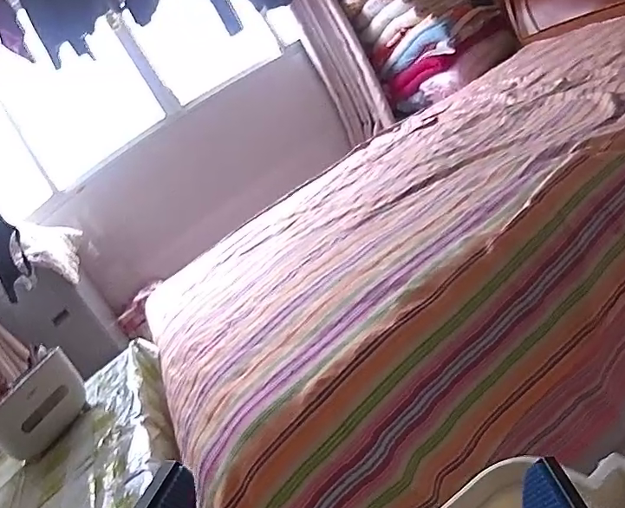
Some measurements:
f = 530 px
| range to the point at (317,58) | 9.8 feet |
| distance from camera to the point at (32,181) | 8.6 feet |
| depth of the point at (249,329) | 2.1 feet |
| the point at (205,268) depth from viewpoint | 4.4 feet |
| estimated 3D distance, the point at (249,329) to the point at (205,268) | 2.4 feet |
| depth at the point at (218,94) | 9.7 feet |
